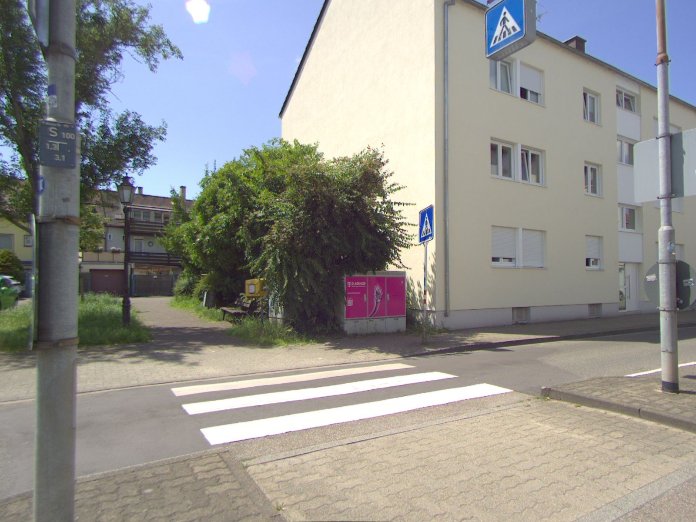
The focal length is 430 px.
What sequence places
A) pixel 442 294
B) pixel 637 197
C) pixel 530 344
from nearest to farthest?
pixel 637 197 → pixel 530 344 → pixel 442 294

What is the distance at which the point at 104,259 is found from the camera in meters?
32.3

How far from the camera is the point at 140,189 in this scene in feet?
148

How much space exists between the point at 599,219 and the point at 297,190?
13.2 m

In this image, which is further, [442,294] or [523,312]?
[523,312]

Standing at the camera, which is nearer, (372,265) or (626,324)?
(372,265)

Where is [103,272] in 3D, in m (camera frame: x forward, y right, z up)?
(32.53, -18.67, -0.82)

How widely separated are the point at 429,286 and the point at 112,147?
964 centimetres

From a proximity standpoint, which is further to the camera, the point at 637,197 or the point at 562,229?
the point at 562,229

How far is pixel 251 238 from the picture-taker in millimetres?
11123

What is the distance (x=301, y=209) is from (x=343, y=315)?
2794 millimetres

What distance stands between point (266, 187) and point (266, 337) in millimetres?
4964

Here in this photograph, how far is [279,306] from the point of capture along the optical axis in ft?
37.6

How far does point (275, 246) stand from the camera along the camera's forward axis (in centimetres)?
1046

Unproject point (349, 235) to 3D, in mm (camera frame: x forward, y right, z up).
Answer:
(10707, 27, 604)

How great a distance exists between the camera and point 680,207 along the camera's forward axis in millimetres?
21204

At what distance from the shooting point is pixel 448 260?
12.7 m

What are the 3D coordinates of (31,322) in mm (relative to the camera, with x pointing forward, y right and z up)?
(11441, -8528, -1584)

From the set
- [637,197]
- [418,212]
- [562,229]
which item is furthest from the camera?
[562,229]

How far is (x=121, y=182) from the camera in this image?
11.2 m

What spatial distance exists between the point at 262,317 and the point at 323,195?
4.21 metres

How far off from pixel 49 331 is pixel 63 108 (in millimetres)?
9355

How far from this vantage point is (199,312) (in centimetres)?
1567
